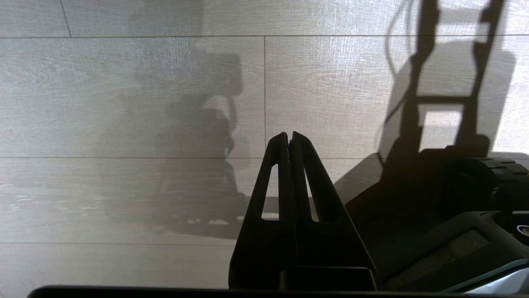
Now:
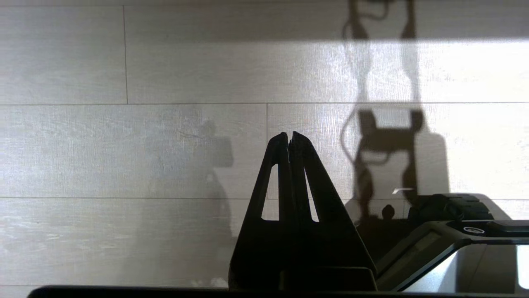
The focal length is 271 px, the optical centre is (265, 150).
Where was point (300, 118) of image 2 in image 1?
[310, 58]
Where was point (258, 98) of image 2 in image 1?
[253, 28]
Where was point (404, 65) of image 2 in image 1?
out of view
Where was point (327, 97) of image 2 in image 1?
[349, 27]
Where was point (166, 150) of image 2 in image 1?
[135, 101]
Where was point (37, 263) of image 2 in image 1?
[16, 223]
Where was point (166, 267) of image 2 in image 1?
[156, 227]
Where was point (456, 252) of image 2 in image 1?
[515, 273]
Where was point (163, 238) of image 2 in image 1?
[148, 199]
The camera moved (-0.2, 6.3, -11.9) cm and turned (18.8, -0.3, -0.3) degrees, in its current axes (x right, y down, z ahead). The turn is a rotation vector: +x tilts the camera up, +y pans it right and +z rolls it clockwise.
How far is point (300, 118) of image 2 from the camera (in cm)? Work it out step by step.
Match in image 1: (310, 58)
Lens distortion: small
Without the rotation = (310, 58) rotated by (-18.8, 0.3, 0.3) degrees = (309, 150)
Parallax in y = 150 − 118 = 32 px
Pixels from centre = 150 − 150 = 0 px
Depth = (focal length × move down − pixels from centre × move ahead) / parallax = (271 × 6.3 − 0 × (-11.9)) / 32 = (1707.3 − 0) / 32 = 1707.3 / 32 = 53.4 cm
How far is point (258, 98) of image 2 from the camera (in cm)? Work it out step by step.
Match in image 1: (253, 28)
Lens distortion: small
Without the rotation = (253, 28) rotated by (-18.8, 0.3, 0.3) degrees = (256, 124)
Parallax in y = 124 − 98 = 26 px
Pixels from centre = 124 − 150 = -26 px
Depth = (focal length × move down − pixels from centre × move ahead) / parallax = (271 × 6.3 − (-26) × (-11.9)) / 26 = (1707.3 − 309.4) / 26 = 1397.9 / 26 = 53.8 cm
